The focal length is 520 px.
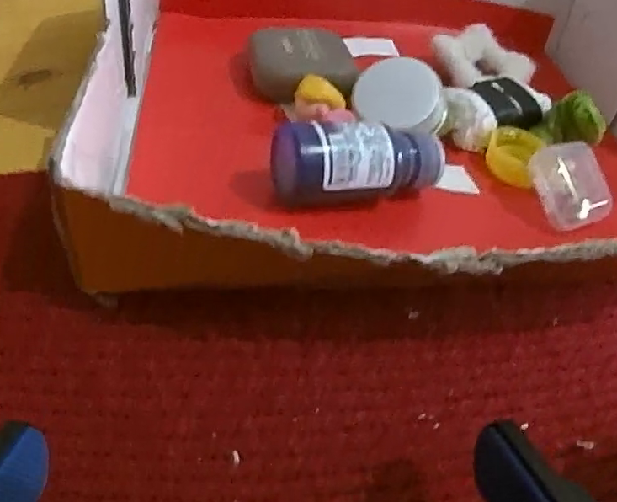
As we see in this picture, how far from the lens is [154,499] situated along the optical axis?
11.0cm

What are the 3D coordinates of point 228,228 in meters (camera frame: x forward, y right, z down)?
(0.110, -0.017, -0.005)

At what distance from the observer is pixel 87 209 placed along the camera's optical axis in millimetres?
110

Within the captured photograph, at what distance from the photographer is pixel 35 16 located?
11.28 inches

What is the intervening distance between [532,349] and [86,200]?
139 millimetres

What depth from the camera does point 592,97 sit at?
0.929 ft

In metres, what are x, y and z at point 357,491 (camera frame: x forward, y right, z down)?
(0.119, 0.013, 0.060)

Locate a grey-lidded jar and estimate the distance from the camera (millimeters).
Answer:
(400, 94), 202 millimeters

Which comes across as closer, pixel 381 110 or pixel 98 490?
pixel 98 490

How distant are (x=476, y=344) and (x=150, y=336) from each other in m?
0.099

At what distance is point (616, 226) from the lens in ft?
0.643

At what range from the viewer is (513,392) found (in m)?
0.144

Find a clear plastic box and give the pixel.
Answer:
(571, 184)

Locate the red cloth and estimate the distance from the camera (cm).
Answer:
(217, 368), 13.6 cm

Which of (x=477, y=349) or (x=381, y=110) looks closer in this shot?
(x=477, y=349)

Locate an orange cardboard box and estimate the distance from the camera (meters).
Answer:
(124, 250), 0.119 meters

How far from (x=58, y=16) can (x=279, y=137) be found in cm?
23.2

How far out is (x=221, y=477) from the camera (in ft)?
0.382

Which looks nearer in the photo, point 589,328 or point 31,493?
point 31,493

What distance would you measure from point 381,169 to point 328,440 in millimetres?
85

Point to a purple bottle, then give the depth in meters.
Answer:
(348,162), 0.159 meters

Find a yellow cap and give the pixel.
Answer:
(509, 153)

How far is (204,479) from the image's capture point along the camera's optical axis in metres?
0.116
